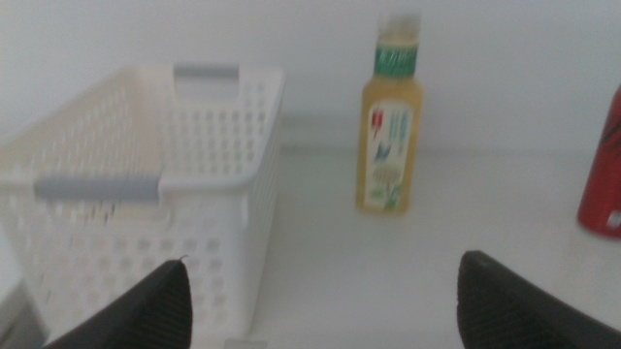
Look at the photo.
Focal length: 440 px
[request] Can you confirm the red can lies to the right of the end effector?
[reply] Yes
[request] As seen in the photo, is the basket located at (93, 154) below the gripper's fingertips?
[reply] No
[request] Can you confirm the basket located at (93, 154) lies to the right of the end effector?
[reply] No
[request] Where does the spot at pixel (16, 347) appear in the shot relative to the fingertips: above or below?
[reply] Below
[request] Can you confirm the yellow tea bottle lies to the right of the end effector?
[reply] Yes
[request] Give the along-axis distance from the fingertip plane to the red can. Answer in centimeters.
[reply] 29.0 centimeters
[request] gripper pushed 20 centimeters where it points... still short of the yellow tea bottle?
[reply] Yes
